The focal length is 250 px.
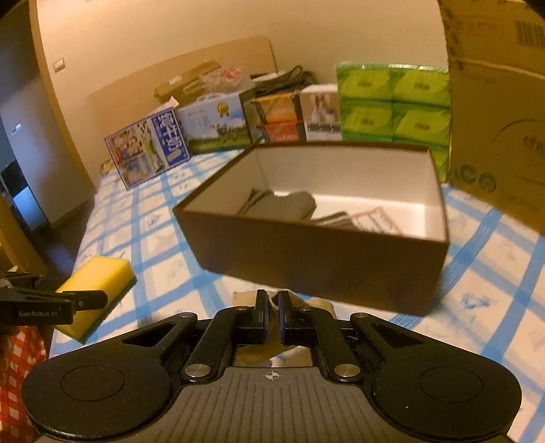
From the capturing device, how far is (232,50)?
1.410m

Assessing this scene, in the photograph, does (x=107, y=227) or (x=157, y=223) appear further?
(x=107, y=227)

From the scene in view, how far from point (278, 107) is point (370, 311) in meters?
0.651

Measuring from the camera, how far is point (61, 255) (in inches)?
69.88

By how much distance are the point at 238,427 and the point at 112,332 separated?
0.400 metres

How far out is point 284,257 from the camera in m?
0.291

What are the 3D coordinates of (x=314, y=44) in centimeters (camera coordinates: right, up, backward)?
(25.1, 112.7, -118.0)

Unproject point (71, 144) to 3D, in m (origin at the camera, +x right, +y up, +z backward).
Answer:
(-1.346, 0.604, -1.233)

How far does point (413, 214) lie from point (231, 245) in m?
0.311

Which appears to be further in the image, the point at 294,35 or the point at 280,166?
the point at 294,35

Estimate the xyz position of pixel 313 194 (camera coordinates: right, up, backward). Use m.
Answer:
(0.085, 0.082, -0.508)

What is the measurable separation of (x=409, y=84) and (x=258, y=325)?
0.537 metres

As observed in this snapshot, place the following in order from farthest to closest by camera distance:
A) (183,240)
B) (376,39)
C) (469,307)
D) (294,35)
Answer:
(294,35), (376,39), (183,240), (469,307)

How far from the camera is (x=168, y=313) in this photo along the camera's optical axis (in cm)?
34.4

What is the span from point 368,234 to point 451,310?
0.163 m

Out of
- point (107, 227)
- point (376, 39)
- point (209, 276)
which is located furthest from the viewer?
point (376, 39)

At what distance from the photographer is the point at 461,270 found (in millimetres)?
282

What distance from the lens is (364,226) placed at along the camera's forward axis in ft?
1.311

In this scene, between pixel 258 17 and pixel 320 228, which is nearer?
pixel 320 228

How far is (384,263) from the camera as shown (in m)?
0.231

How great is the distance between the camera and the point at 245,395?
0.048 m

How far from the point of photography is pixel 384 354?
0.061 m

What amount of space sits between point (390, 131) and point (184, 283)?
1.686ft
